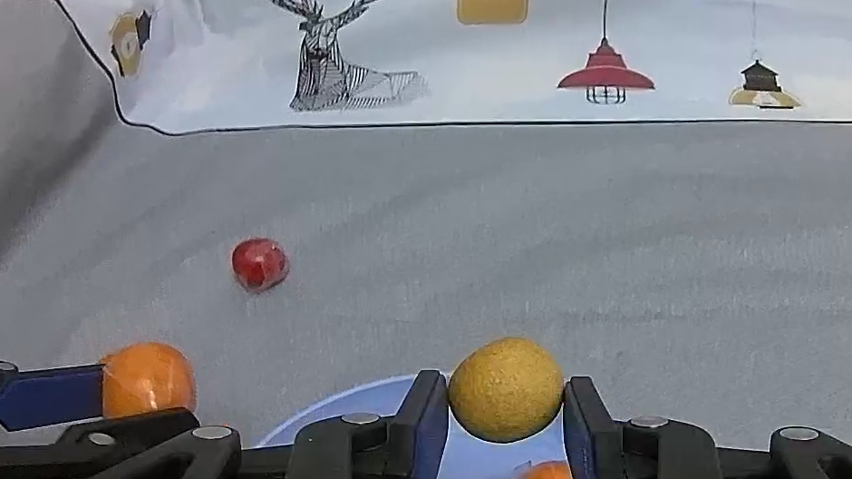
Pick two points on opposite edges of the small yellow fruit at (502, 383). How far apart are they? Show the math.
Actual size ≈ 2.1 cm
Edges: (483, 346), (529, 436)
Size in the image = sqrt((529 - 483)^2 + (436 - 346)^2) = 101 px
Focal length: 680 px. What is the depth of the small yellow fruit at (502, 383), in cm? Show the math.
Distance from the camera = focal length * actual size / size in the image = 680 * 2.1 / 101 = 14.1 cm
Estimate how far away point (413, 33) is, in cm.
58.1
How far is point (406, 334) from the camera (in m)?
0.363
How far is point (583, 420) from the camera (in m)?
0.115
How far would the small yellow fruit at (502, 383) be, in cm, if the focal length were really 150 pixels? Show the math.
Distance from the camera = focal length * actual size / size in the image = 150 * 2.1 / 101 = 3.1 cm
